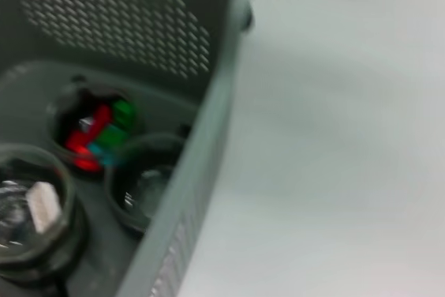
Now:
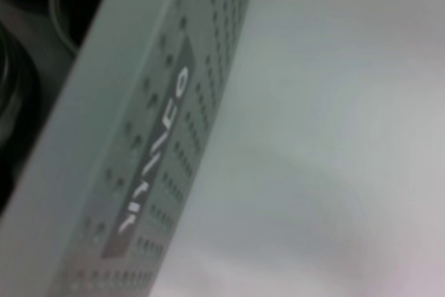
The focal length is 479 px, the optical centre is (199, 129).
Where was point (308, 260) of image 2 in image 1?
out of view
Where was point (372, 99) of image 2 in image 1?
[292, 238]
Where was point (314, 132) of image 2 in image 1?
[257, 258]
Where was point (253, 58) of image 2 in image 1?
[220, 210]
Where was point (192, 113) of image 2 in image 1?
[184, 245]
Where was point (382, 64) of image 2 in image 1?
[297, 216]
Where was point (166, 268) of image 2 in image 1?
out of view
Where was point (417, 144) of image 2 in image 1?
[319, 267]
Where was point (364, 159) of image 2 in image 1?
[288, 276]
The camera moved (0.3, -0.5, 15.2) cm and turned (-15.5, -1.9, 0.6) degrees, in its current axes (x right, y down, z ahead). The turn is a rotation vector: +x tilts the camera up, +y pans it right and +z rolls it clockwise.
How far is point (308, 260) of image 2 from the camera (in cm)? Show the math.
Match in image 1: out of view, so can't triangulate
Depth by eye ~ 21.0 cm
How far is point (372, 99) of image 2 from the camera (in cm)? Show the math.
Match in image 1: (292, 238)
Lens distortion: small
Without the rotation = (292, 238) rotated by (15.5, 1.9, -0.6) degrees = (307, 106)
Disparity in x = 307 - 372 = -65 px
Pixels from centre = 307 - 199 = 108 px
Depth = (focal length * move right - pixels from centre * move ahead) / disparity = (479 * 0.3 - 108 * 15.2) / (-65) = (143.7 - 1641.6) / (-65) = -1497.9 / (-65) = 23.0 cm
